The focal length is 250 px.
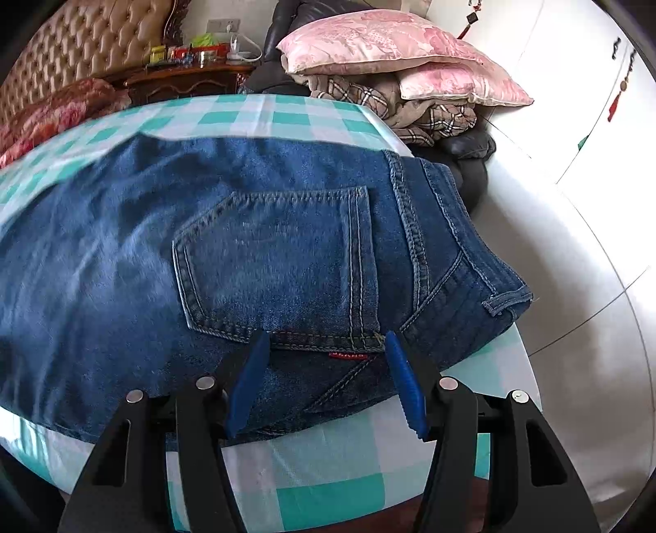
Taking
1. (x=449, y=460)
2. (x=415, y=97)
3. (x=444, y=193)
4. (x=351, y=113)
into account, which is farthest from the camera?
(x=415, y=97)

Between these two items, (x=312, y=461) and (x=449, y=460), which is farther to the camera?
(x=312, y=461)

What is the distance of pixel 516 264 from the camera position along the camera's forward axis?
0.710 metres

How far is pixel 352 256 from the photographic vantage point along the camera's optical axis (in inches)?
6.32

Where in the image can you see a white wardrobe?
[595, 123]

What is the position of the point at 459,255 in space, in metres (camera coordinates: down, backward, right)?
(-0.014, -0.178, 0.101)

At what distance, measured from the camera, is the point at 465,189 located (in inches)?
29.70

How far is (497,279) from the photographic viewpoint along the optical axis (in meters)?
0.164

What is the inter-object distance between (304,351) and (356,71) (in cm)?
69.3

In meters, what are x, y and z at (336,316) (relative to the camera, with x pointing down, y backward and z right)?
(0.024, -0.137, 0.004)

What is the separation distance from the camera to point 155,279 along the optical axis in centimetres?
12.8

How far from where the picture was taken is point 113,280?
0.399 feet

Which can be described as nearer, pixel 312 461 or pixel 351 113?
pixel 312 461

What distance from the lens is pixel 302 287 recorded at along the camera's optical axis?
143 millimetres

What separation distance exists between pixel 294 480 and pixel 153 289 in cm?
13.2

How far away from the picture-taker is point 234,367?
82 millimetres

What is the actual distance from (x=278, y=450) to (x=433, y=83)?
83.7cm

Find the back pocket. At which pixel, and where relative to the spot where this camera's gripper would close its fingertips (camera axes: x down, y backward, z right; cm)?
(279, 263), offset (-4.3, -2.2, -3.1)

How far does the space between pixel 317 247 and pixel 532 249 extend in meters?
0.835
